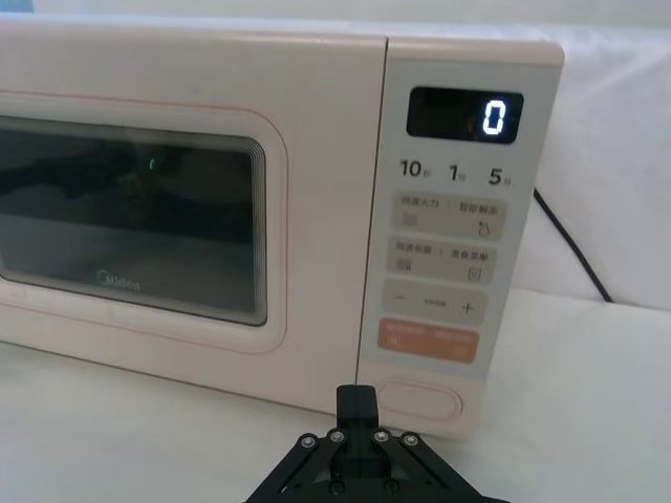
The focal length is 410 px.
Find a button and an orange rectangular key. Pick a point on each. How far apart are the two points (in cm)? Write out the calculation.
Button: at (419, 399), depth ≈ 26.9 cm
Orange rectangular key: at (429, 343), depth ≈ 25.1 cm
Difference in the image plane ≈ 4.1 cm
Depth difference = 26.9 − 25.1 = 1.8 cm
Distance = √(difference in the image plane² + depth difference²) = √(4.1² + 1.8²) = 4.5 cm
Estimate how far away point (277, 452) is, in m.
0.277
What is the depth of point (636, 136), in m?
0.432
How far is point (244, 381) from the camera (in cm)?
30.1
